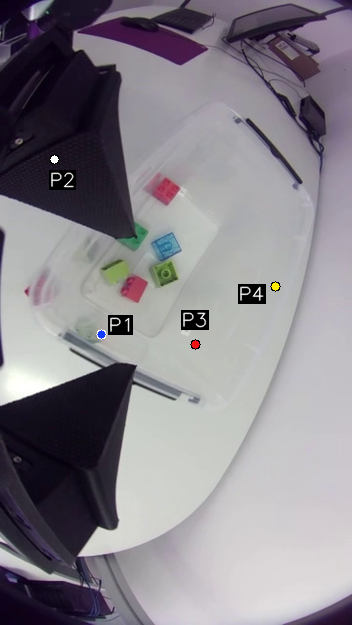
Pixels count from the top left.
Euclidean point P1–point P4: 23.8cm
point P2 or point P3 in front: point P2
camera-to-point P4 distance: 22.4cm
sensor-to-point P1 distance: 30.0cm
